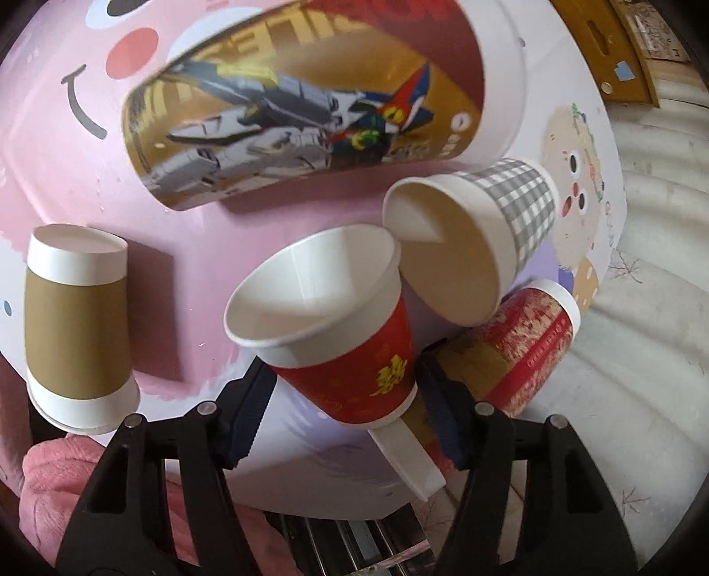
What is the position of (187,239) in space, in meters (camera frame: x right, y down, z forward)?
(-0.086, -0.023, 0.125)

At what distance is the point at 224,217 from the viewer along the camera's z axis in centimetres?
12.8

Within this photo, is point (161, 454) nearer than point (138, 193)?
Yes

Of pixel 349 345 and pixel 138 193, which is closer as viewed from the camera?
pixel 349 345

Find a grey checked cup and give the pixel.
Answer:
[501, 235]

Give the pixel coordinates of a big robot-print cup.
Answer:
(310, 102)

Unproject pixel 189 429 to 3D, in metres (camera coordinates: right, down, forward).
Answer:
(-0.051, 0.047, 0.067)

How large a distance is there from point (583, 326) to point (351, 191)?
1.428 feet

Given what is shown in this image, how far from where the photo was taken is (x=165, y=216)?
4.62 inches

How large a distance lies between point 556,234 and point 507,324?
13.0 centimetres

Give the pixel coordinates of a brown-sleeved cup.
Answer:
(75,324)

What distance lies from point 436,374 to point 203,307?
126 mm

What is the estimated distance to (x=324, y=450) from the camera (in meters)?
0.209

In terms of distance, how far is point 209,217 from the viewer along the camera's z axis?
126mm

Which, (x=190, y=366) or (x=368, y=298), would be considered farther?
(x=190, y=366)

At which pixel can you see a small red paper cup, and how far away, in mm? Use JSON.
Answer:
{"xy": [355, 372], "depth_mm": 95}

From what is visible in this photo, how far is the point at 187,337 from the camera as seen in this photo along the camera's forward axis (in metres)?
0.141

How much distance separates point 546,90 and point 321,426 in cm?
37.3

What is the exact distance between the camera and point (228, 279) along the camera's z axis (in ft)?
0.457

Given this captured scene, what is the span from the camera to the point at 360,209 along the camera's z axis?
149 millimetres

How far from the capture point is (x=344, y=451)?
21.8 cm
